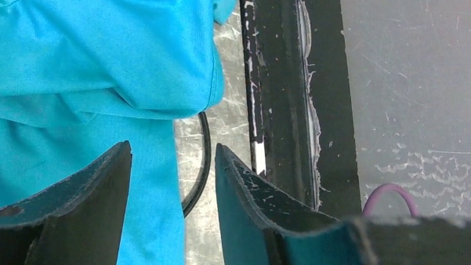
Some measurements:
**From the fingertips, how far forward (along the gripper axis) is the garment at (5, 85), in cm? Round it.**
About 8 centimetres.

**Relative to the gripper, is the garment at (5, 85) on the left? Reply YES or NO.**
YES.

